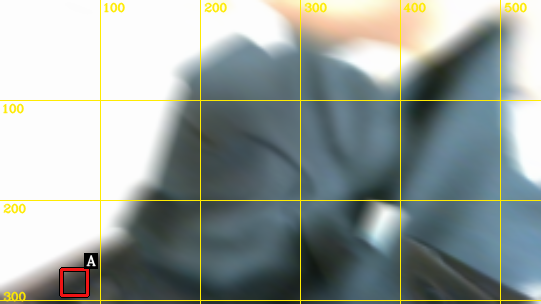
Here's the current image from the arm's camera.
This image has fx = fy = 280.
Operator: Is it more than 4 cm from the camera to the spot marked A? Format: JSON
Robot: {"value": true}
